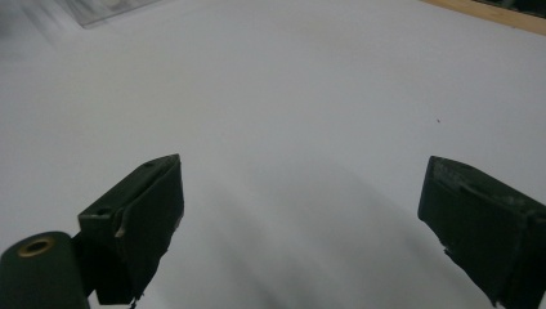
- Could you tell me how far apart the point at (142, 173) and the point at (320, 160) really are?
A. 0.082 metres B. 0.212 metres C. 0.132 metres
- C.
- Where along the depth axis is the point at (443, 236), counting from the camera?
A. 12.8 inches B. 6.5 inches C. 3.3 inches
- C.
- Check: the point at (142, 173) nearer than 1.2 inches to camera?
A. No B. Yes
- A.
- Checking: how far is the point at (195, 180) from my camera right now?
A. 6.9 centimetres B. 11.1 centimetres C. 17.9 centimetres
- C.
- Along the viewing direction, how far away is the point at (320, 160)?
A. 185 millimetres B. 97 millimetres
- A.
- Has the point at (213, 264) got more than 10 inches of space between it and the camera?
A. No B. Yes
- A.
